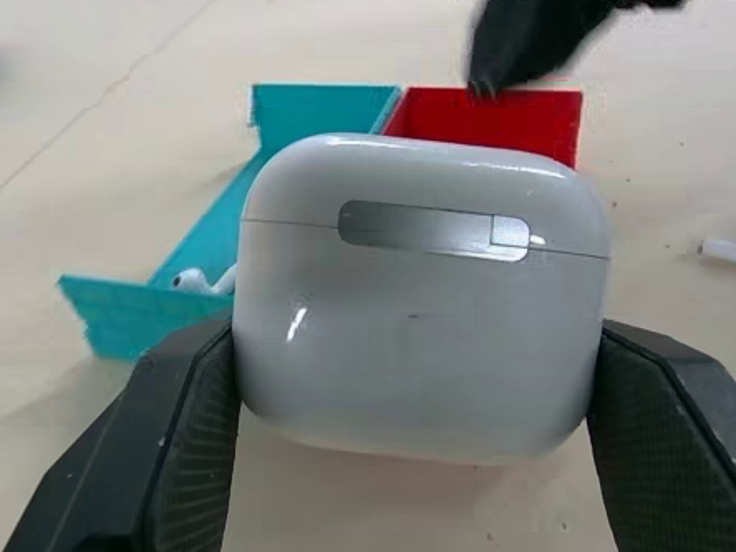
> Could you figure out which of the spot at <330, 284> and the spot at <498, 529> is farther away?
The spot at <498, 529> is farther.
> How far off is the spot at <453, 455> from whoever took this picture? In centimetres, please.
Its depth is about 8.9 cm.
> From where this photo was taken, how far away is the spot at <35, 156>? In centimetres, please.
The spot at <35, 156> sits about 39.6 cm away.
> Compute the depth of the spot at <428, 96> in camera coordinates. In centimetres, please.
About 29.6 cm.
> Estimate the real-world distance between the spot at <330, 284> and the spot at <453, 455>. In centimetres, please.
Best guess: 2.9 cm.
